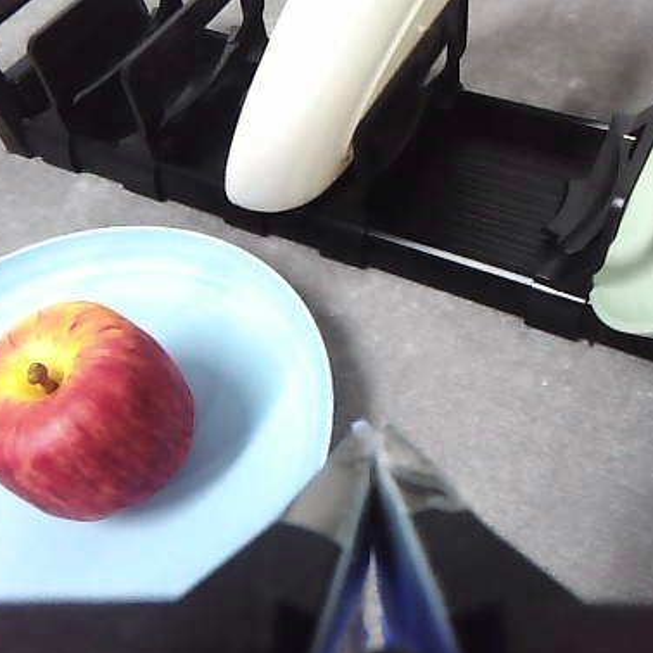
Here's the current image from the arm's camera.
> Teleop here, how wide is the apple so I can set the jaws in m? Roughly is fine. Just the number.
0.07
